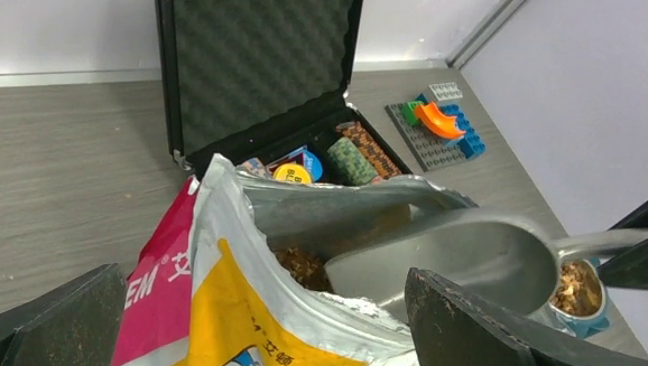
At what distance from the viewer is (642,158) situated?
793 mm

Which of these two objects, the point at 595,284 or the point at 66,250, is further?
the point at 595,284

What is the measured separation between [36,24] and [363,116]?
43.2 centimetres

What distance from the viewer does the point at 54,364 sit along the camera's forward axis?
9.2 cm

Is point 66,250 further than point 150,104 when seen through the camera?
No

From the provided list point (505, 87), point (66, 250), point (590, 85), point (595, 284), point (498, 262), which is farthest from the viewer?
point (505, 87)

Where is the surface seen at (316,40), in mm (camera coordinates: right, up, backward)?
(-11, 179, -627)

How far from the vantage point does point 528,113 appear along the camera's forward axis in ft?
3.024

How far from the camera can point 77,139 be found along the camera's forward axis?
1.718 ft

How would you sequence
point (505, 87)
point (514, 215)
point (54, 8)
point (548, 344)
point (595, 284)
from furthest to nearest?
1. point (505, 87)
2. point (595, 284)
3. point (54, 8)
4. point (514, 215)
5. point (548, 344)

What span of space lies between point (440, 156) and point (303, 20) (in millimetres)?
336

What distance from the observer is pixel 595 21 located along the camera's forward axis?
82.2 cm

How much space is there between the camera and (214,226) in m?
0.240

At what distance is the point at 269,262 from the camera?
0.211 metres

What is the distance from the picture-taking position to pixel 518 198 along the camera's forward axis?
0.856m

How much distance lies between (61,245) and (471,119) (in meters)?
0.724

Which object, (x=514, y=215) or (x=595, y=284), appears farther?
(x=595, y=284)

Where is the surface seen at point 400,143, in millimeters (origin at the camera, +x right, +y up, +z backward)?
(118, 60, -783)

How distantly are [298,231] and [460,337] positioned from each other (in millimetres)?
192

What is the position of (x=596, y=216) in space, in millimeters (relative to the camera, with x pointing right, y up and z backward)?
(451, -58, -850)

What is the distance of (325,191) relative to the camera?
28.3 cm

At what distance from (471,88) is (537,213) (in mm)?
278

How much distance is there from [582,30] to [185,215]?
2.545ft
